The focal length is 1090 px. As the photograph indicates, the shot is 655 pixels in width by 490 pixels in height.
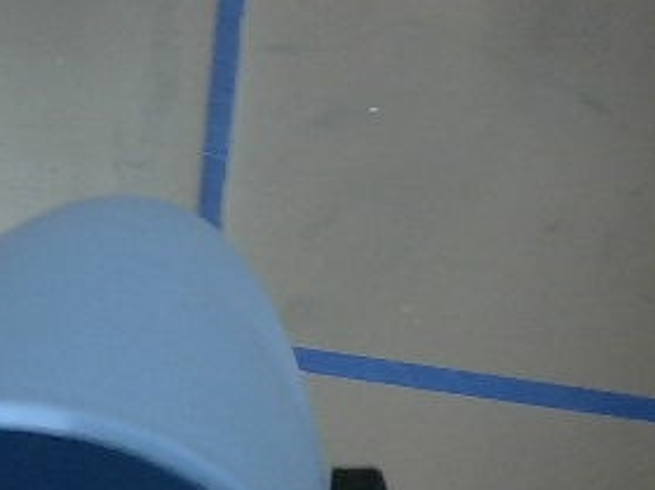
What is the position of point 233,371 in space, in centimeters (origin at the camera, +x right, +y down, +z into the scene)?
(-1.2, 1.7, 14.5)

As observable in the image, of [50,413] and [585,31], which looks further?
[585,31]

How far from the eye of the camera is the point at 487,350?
0.42 metres

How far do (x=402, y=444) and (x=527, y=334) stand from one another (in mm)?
66

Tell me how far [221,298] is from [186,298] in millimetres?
15

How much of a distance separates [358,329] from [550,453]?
9.0cm

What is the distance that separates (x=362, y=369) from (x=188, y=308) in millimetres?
273

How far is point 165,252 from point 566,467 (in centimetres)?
29.4

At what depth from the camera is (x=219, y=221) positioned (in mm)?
406

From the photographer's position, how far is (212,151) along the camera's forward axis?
1.300 feet

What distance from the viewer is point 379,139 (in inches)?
15.49

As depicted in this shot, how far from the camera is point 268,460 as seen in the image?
5.18 inches

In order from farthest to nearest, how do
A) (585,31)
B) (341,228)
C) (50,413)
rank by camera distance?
(341,228) > (585,31) > (50,413)

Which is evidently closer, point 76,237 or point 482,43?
point 76,237

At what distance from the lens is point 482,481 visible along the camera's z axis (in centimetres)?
44.0

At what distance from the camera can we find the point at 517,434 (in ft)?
1.42

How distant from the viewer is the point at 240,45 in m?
0.38

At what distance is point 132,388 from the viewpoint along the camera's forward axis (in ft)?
0.41

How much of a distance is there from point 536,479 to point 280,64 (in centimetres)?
19.1

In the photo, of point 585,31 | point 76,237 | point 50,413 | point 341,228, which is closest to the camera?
point 50,413

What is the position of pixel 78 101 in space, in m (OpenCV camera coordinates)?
(-0.091, -0.052, 0.391)

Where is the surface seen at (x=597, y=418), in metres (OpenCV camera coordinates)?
(0.102, 0.065, 0.430)
